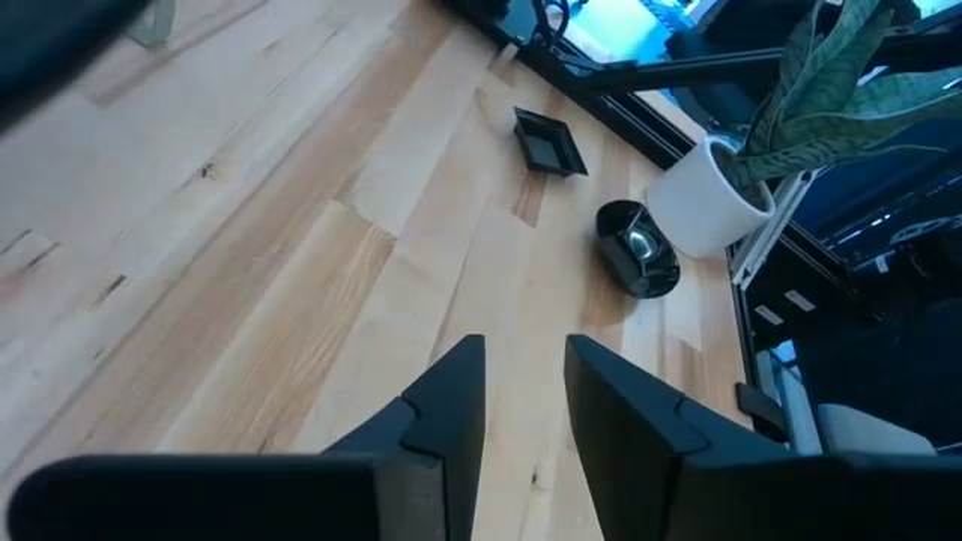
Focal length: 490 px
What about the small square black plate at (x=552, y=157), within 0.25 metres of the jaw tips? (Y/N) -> N
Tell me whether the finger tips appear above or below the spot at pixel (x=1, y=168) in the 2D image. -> below
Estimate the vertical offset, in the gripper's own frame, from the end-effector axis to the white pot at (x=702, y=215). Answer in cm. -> down by 4.5 centimetres
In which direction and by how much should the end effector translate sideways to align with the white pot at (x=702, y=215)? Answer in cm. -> right by 18.9 centimetres
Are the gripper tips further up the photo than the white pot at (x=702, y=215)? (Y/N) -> N
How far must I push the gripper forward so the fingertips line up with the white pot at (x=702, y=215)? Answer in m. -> 0.341 metres
